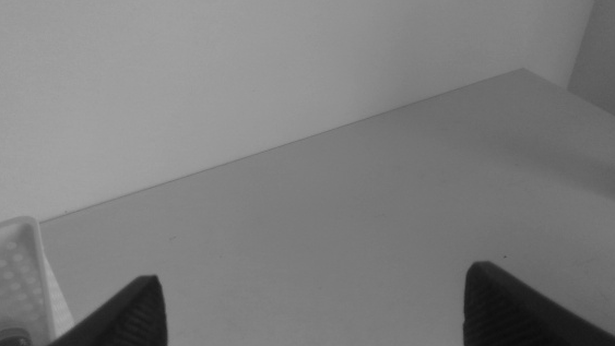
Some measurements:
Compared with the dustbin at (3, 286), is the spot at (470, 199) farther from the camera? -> Yes
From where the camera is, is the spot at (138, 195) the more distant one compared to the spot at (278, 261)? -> Yes
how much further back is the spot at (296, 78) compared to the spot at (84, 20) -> About 17.2 centimeters
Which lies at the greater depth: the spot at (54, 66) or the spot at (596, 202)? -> The spot at (596, 202)
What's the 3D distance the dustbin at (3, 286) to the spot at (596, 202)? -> About 70.3 centimeters
